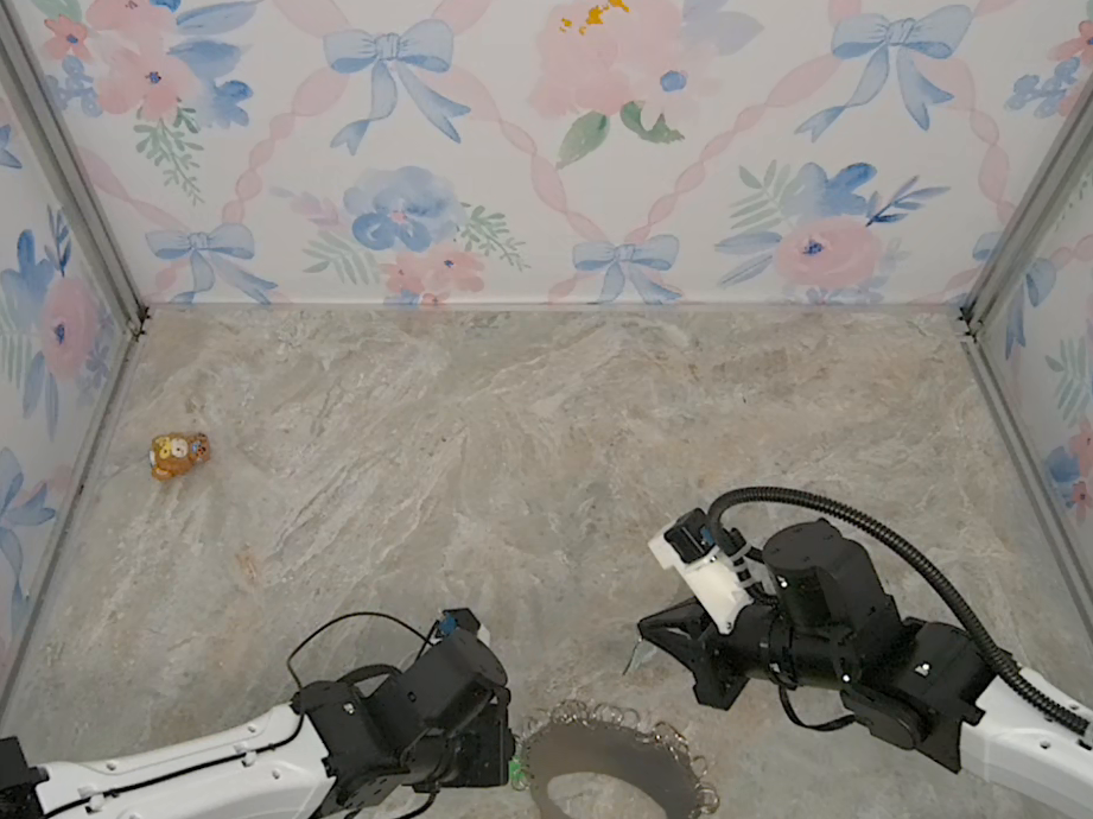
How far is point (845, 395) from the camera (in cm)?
114.6
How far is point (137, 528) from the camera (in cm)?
101.7
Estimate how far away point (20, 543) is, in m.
0.998
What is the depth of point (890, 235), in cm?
119.1
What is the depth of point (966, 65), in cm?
99.2
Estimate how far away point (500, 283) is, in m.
1.237
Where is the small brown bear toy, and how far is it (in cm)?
(170, 455), 103.6 cm
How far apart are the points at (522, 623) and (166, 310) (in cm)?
68.3
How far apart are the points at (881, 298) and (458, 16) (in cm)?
71.7
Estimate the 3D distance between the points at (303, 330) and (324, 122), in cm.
29.4
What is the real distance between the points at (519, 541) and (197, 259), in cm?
60.0
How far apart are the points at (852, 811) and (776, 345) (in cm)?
59.1
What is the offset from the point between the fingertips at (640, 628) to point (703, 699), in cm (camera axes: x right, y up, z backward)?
3.7, -3.5, 8.3
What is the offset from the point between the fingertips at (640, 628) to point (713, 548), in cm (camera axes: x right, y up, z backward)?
4.2, 8.7, 10.0
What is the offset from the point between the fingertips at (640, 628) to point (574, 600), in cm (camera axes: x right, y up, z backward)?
-4.4, -1.5, -17.9
